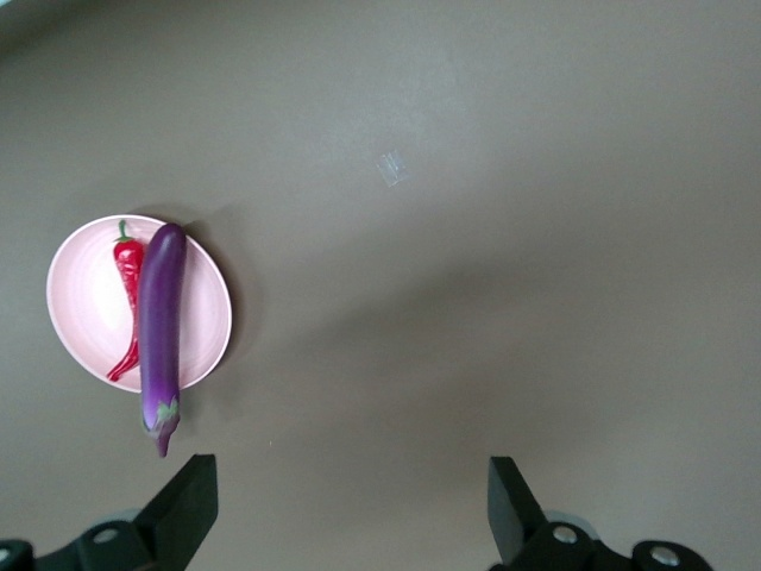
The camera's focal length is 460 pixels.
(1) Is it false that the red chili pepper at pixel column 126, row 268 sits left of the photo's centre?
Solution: No.
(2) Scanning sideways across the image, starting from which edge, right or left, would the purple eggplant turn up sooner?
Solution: Left.
